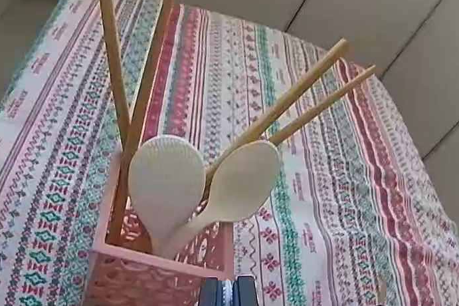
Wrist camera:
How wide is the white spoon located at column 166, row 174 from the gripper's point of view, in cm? 4.7
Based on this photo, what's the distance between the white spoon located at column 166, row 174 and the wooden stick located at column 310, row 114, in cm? 9.5
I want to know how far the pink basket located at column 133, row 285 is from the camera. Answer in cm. 23.6
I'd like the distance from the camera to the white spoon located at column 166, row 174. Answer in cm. 23.7
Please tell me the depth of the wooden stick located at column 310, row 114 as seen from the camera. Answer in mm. 246
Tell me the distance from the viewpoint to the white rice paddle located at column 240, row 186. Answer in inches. 9.2
